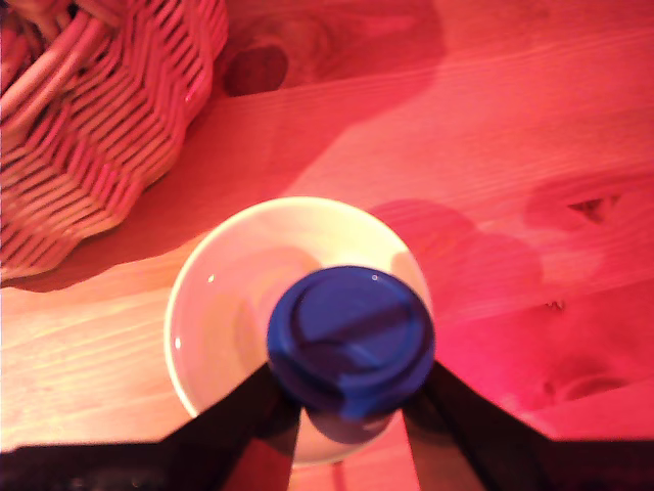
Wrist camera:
What's the camera depth reading for the coffee cup at (220, 307), in centimeters? -> 16.5 centimetres
For this image, determine the depth of the coffee capsule at (351, 342). Report lengths in centimeters. -> 9.1 centimetres
what is distance of the spot at pixel (510, 392) to the camera
Report lengths in centimeters. -> 21.8 centimetres
Camera distance of the spot at pixel (323, 24), in centimeters? -> 25.6 centimetres
Work out how far the spot at pixel (227, 72) is from the camera's viewpoint. Report lengths in centimeters. -> 24.6 centimetres
Where along the depth axis is the spot at pixel (532, 154), counting from the camera, in centimeters? -> 24.7 centimetres
the spot at pixel (223, 286) further from lens than the spot at pixel (513, 411)
Write 1 for yes and 0 for no. -> 0
Estimate how far from the lens the spot at pixel (540, 190) is. Report lengths in centimeters. -> 24.3 centimetres
